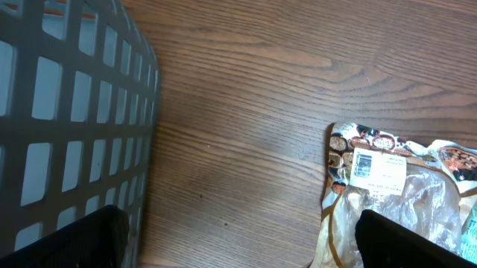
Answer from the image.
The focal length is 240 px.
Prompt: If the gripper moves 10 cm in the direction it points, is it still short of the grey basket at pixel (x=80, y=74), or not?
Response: no

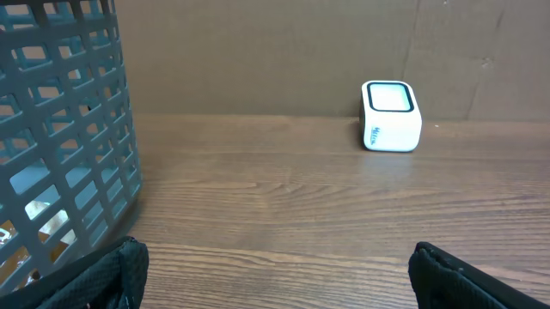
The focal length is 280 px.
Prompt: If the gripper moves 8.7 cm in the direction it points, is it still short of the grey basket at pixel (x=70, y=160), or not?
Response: yes

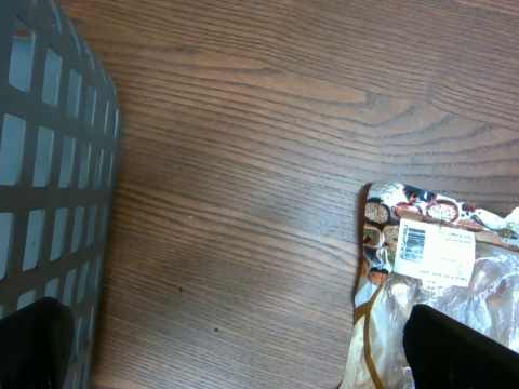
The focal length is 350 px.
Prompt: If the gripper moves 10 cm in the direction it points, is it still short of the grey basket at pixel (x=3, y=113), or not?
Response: no

